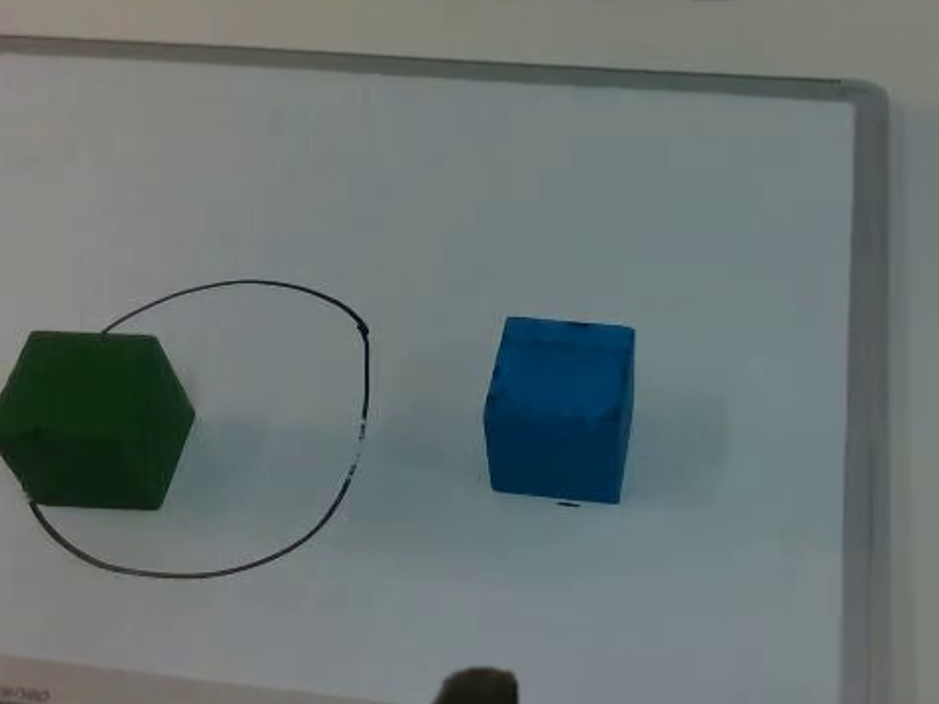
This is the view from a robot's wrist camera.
Would it be a mistake to describe the blue cube located at [561, 393] as being to the right of the green cube located at [90, 417] in this photo? No
With x increasing toward the image's left edge, which of the blue cube located at [561, 393] or the green cube located at [90, 417] has the smaller x? The blue cube
